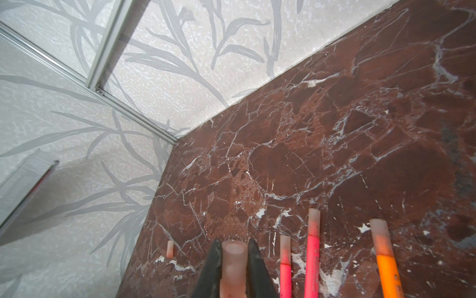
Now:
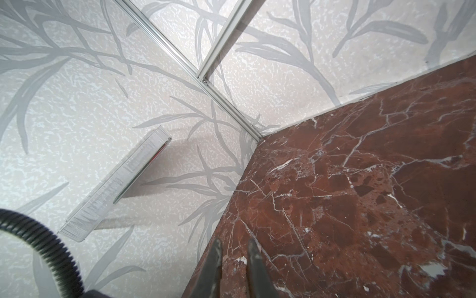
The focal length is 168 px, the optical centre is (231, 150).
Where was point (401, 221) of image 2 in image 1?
[250, 188]
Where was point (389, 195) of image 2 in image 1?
[246, 172]
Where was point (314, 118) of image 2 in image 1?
[211, 119]
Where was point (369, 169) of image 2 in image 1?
[238, 156]
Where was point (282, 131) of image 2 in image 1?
[191, 133]
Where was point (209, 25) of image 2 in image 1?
[87, 33]
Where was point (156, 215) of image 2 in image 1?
[55, 252]
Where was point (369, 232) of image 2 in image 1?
[236, 201]
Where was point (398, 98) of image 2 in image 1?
[255, 101]
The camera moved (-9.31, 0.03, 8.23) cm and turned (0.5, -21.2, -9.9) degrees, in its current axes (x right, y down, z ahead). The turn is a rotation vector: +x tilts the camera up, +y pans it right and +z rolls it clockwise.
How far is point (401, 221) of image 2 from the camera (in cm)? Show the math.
Same point in image 1: (250, 188)
Lens distortion: small
With the camera's turn undone = (250, 188) rotated by (-0.5, 21.2, 9.9) degrees = (311, 203)
Disparity in x = 311 - 401 = -90 px
Pixels from centre = 311 - 231 = 80 px
Depth = (focal length * move right - pixels from centre * move ahead) / disparity = (168 * (-9.31) - 80 * 8.23) / (-90) = (-1564.08 - 658.4) / (-90) = -2222.48 / (-90) = 24.7 cm
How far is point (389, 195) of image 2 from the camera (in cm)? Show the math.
Same point in image 1: (246, 172)
Lens distortion: small
With the camera's turn undone = (246, 172) rotated by (-0.5, 21.2, 9.9) degrees = (309, 184)
Disparity in x = 309 - 389 = -80 px
Pixels from centre = 309 - 231 = 78 px
Depth = (focal length * move right - pixels from centre * move ahead) / disparity = (168 * (-9.31) - 78 * 8.23) / (-80) = (-1564.08 - 641.94) / (-80) = -2206.02 / (-80) = 27.6 cm
